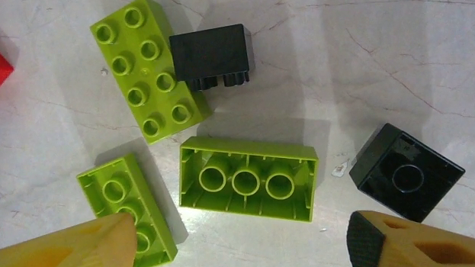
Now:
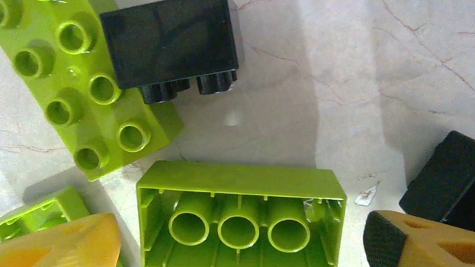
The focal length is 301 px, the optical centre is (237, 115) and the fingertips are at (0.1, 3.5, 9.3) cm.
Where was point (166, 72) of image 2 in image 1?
[205, 71]
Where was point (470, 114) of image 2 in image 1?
[411, 111]
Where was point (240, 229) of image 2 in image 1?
[247, 182]
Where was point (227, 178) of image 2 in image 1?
[240, 147]
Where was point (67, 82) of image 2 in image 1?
[141, 77]
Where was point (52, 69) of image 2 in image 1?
[132, 69]
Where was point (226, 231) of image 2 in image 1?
[238, 183]
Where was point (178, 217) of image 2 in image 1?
[206, 171]
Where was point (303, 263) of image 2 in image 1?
[290, 208]
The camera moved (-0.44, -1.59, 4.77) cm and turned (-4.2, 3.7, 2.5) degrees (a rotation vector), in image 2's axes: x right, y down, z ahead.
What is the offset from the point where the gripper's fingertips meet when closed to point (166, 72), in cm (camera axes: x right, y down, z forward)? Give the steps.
Match in image 1: (205, 71)
Lens distortion: small
Without the rotation = (205, 71) rotated by (4.2, -3.7, -2.5) degrees = (182, 50)
Parallax in y = 50 − 72 = -22 px
Pixels from centre = 50 − 115 = -65 px
Depth = (focal length × move down − pixels from centre × move ahead) ÷ parallax = (301 × (-1.59) − (-65) × 4.77) ÷ (-22) = (-478.59 − (-310.05)) ÷ (-22) = -168.54 ÷ (-22) = 7.7 cm
Right of the camera = (x − centre x) × depth ÷ focal length = (166 − 237) × 7.7 ÷ 301 = -1.8 cm
Down from the camera = (y − centre y) × depth ÷ focal length = (72 − 115) × 7.7 ÷ 301 = -1.1 cm
Offset = (right, down, depth) − fingertips = (-1.8, -1.1, 7.7) − (0.1, 3.5, 9.3) = (-1.9, -4.6, -1.6) cm
Would the fingertips close on that exact spot? no
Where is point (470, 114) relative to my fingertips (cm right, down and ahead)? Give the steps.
Match in image 1: (411, 111)
Lens distortion: small
Without the rotation = (411, 111) rotated by (4.2, -3.7, -2.5) degrees = (386, 82)
Parallax in x = 386 − 470 = -84 px
Pixels from centre = 386 − 237 = 149 px
Depth = (focal length × move right − pixels from centre × move ahead) ÷ parallax = (301 × (-0.44) − 149 × 4.77) ÷ (-84) = (-132.44 − 710.73) ÷ (-84) = -843.17 ÷ (-84) = 10.0 cm
Right of the camera = (x − centre x) × depth ÷ focal length = (470 − 237) × 10.0 ÷ 301 = 7.7 cm
Down from the camera = (y − centre y) × depth ÷ focal length = (114 − 115) × 10.0 ÷ 301 = 0.0 cm
Offset = (right, down, depth) − fingertips = (7.7, 0.0, 10.0) − (0.1, 3.5, 9.3) = (7.6, -3.5, 0.7) cm
Would the fingertips close on that exact spot? no
